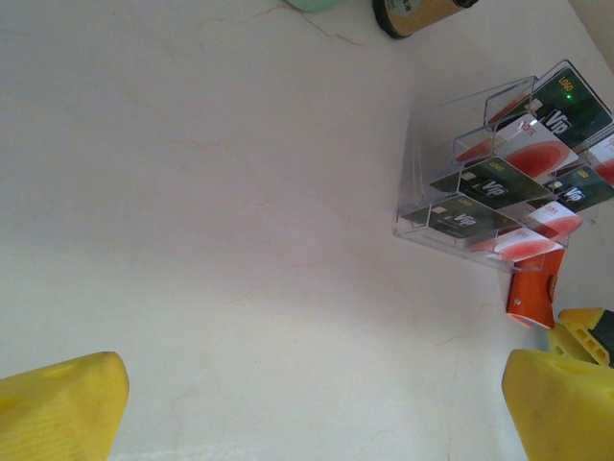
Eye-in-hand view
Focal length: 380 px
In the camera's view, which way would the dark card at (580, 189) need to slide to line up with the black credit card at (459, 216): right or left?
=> left
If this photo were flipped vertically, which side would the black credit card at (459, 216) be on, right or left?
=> right
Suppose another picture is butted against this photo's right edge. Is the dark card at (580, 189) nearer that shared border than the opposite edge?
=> yes
